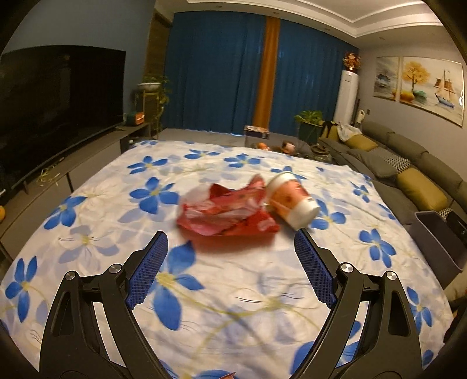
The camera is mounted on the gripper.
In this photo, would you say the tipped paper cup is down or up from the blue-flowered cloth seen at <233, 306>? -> Up
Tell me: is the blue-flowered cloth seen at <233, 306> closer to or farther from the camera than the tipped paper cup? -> Closer
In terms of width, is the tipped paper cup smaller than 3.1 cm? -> No
